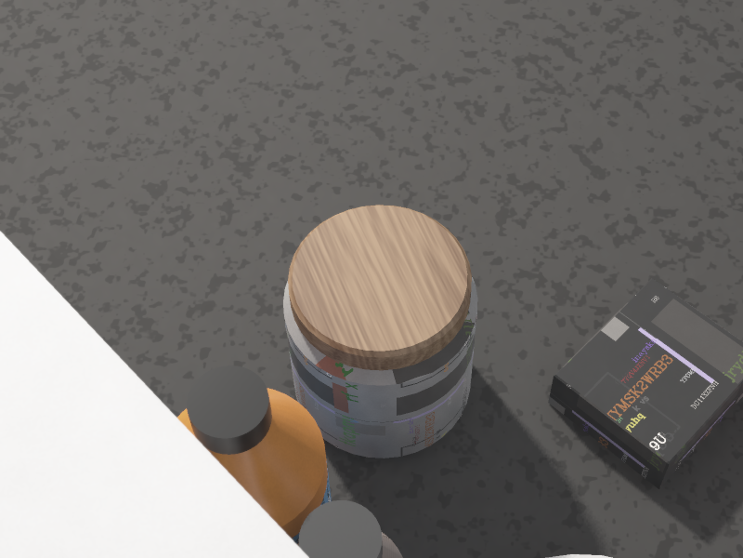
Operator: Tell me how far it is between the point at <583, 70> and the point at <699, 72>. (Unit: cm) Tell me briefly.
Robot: Roughly 7.0 cm in a straight line.
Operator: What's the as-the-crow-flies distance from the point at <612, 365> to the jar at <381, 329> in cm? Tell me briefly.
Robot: Estimated: 13.3 cm.
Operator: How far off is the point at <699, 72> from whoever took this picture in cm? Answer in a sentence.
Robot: The point at <699, 72> sits about 74.8 cm away.
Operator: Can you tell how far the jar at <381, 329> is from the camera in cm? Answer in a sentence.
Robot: I'd say 53.5 cm.
